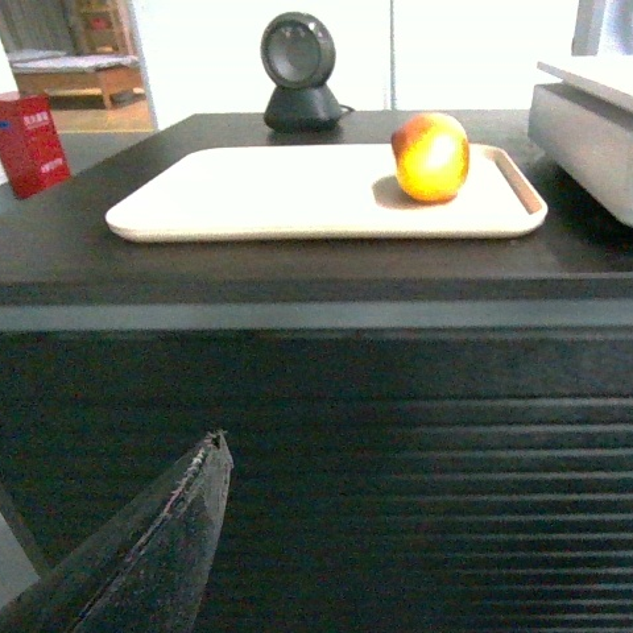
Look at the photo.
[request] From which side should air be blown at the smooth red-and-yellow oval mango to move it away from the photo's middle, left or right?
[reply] left
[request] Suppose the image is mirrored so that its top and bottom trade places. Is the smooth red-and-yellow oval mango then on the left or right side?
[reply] right
